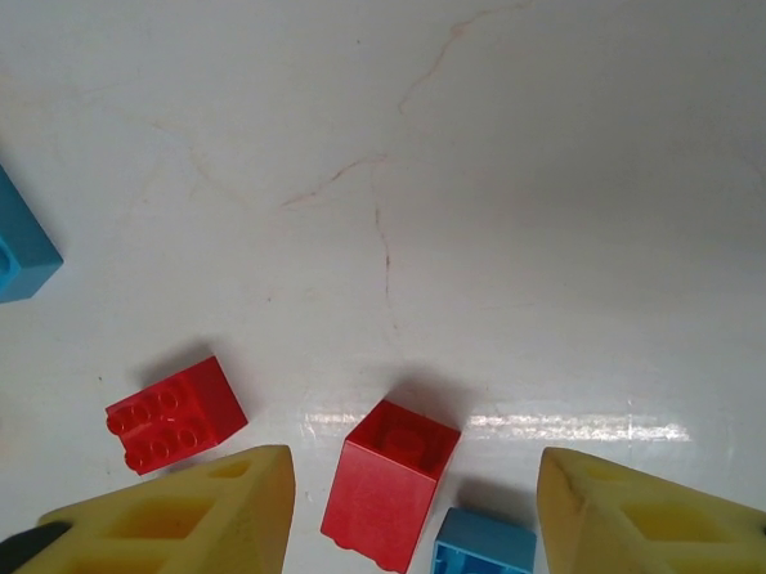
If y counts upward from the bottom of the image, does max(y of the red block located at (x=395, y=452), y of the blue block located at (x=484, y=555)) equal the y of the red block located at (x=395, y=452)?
Yes.

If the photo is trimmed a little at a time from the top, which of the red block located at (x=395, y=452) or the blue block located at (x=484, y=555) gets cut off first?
The red block.

